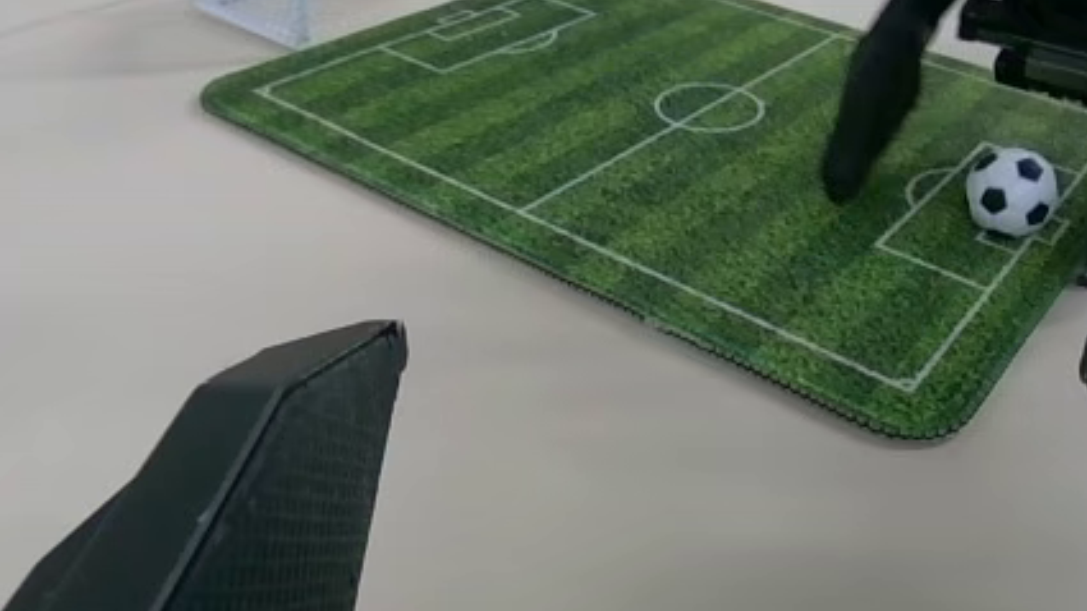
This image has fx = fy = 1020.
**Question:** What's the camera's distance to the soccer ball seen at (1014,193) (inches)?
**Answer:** 9.9 in from the camera.

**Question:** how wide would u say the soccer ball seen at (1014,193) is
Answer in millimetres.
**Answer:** 22 mm

